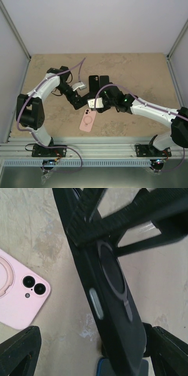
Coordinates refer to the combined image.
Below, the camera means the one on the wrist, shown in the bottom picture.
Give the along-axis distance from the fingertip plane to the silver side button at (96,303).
0.008 m.
